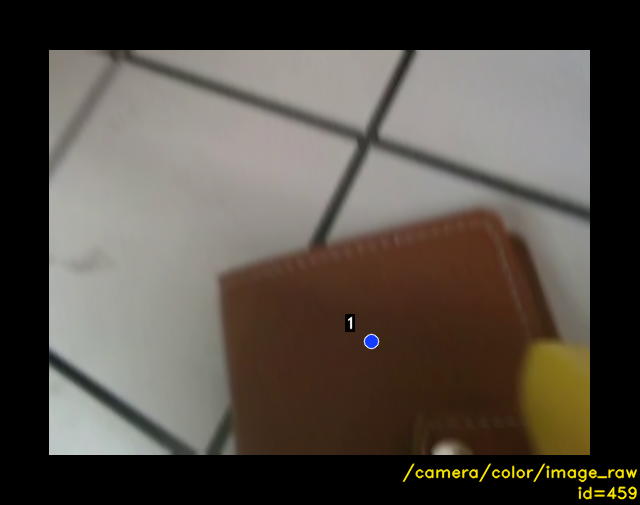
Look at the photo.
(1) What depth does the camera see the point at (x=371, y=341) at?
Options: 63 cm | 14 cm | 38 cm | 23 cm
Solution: 14 cm
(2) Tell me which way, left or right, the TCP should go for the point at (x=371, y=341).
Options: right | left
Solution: right
